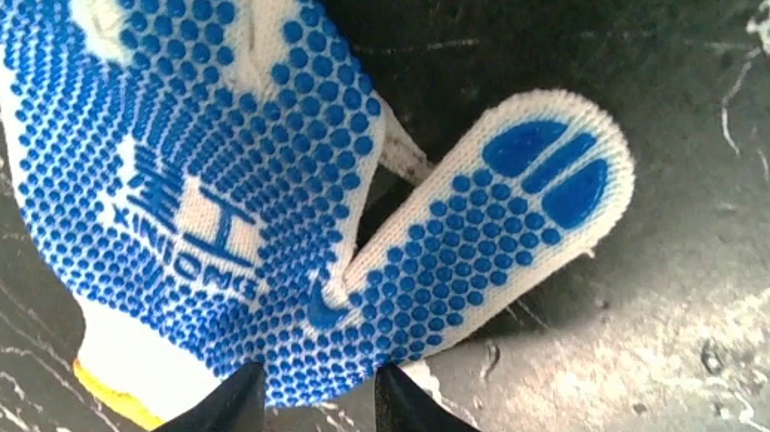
Left or right: which way must the jaws travel to line up with the blue-dotted glove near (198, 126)?
Left, judging by the image.
Distance the end effector must still advance to come level with the blue-dotted glove?
That'd be 0.024 m.
